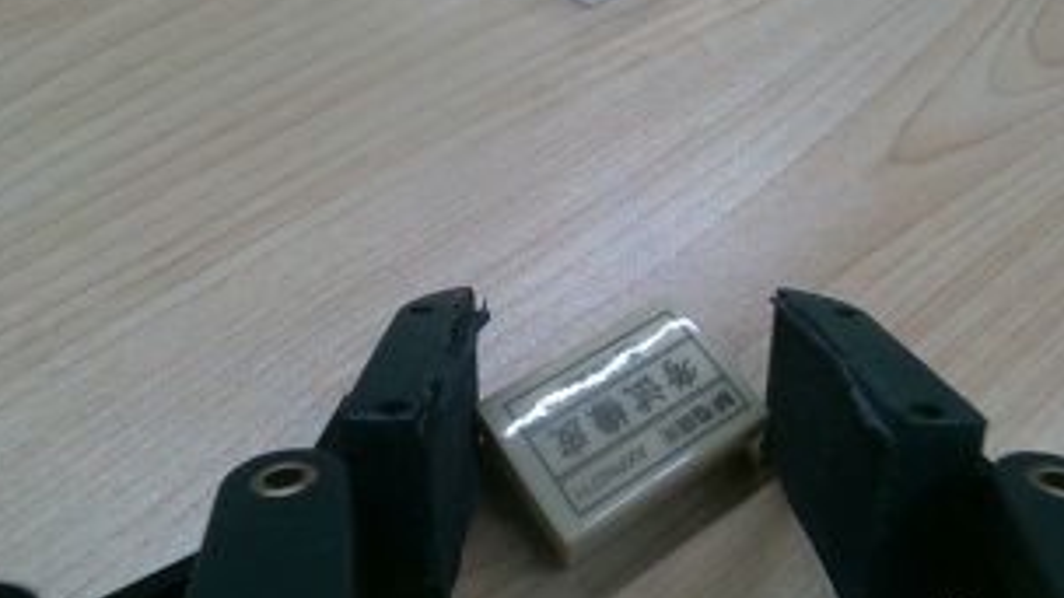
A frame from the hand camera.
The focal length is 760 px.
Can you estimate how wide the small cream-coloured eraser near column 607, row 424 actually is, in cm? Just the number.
2.9
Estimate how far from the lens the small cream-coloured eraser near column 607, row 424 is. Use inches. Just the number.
3.8
